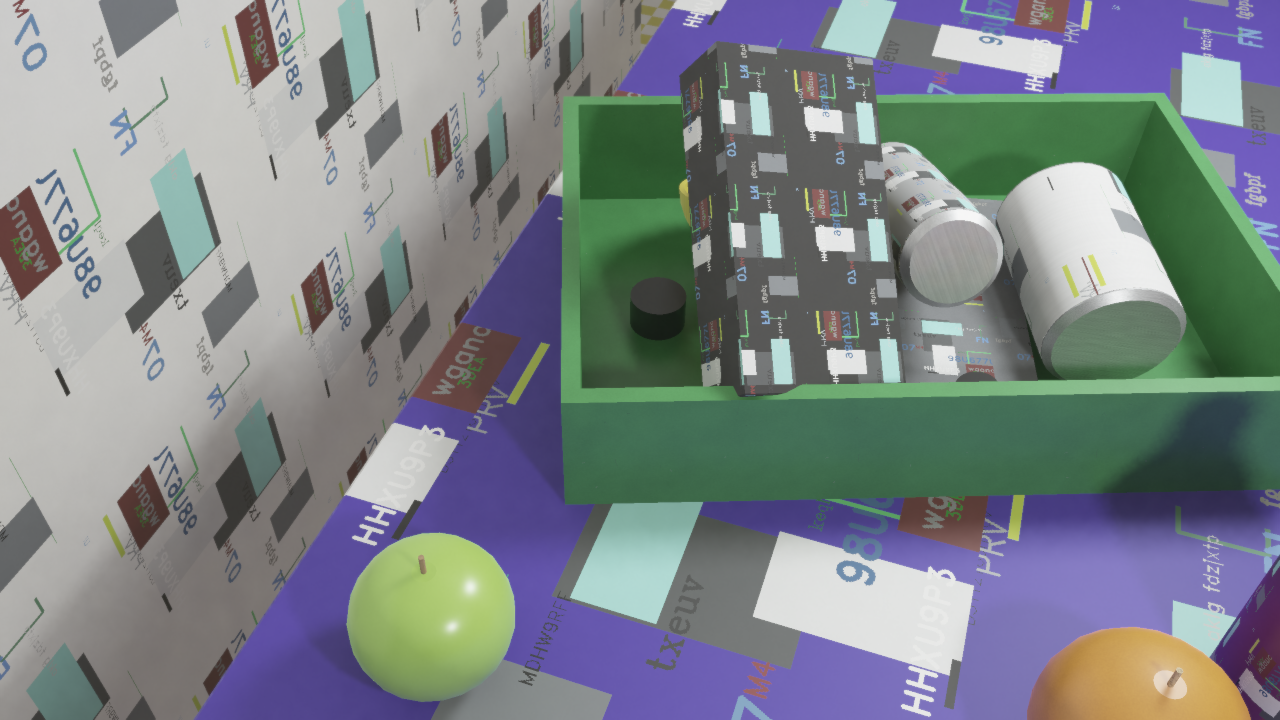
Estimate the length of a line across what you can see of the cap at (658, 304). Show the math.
Real size ≈ 3.7 cm
Edges: (658, 277), (658, 339)
Apparent size = 339 − 277 = 62 px
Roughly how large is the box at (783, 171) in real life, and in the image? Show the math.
Real size ≈ 16.8 cm
Edges: (772, 47), (804, 384)
Apparent size = √((804 − 772)² + (384 − 47)²) = 339 px
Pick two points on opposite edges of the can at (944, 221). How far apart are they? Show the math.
Real size ≈ 4.8 cm
Edges: (890, 227), (986, 217)
Apparent size = √((986 − 890)² + (227 − 217)²) = 97 px
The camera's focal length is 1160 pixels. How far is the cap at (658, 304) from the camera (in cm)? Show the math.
Depth = focal length × real size ÷ apparent size = 1160 × 3.7 ÷ 62 = 69.2 cm
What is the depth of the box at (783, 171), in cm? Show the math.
Depth = focal length × real size ÷ apparent size = 1160 × 16.8 ÷ 339 = 57.5 cm
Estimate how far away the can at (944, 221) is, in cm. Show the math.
Depth = focal length × real size ÷ apparent size = 1160 × 4.8 ÷ 97 = 57.4 cm
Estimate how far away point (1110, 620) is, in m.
0.545
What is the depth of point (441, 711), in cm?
50.6
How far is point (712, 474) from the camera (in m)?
0.576
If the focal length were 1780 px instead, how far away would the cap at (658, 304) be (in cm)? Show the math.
Depth = focal length × real size ÷ apparent size = 1780 × 3.7 ÷ 62 = 106.2 cm
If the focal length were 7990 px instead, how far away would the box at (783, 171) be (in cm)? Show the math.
Depth = focal length × real size ÷ apparent size = 7990 × 16.8 ÷ 339 = 396.0 cm
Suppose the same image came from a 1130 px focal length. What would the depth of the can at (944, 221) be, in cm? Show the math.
Depth = focal length × real size ÷ apparent size = 1130 × 4.8 ÷ 97 = 55.9 cm
